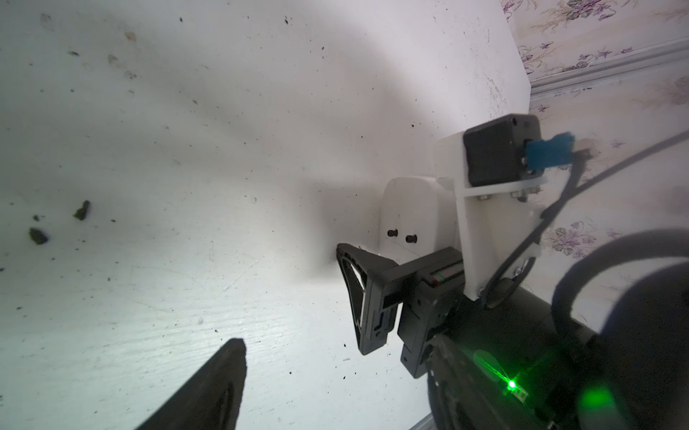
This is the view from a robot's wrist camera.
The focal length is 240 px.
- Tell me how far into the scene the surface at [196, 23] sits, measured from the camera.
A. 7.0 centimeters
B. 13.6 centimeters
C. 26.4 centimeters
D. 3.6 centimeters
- B. 13.6 centimeters
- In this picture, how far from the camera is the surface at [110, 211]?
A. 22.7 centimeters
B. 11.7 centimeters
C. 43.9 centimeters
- B. 11.7 centimeters
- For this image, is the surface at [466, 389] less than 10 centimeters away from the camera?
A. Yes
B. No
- A. Yes
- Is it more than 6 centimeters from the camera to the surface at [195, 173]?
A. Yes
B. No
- A. Yes
